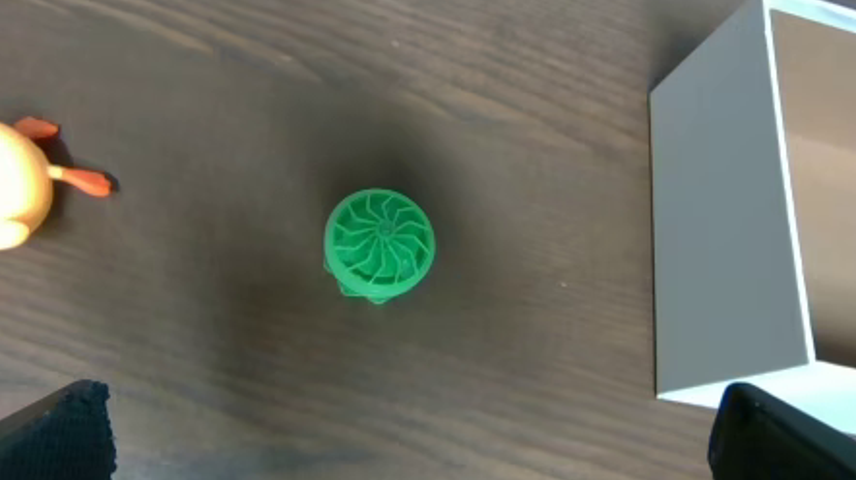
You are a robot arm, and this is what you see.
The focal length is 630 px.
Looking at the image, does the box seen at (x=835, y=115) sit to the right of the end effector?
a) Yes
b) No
a
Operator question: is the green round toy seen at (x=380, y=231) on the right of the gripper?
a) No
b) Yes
a
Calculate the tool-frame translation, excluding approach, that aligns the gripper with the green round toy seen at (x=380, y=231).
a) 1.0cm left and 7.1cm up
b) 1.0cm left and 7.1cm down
b
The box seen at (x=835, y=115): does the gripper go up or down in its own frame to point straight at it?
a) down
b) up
a
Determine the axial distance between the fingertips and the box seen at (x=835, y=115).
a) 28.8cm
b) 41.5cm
a
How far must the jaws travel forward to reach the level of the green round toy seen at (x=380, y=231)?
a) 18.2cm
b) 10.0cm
a
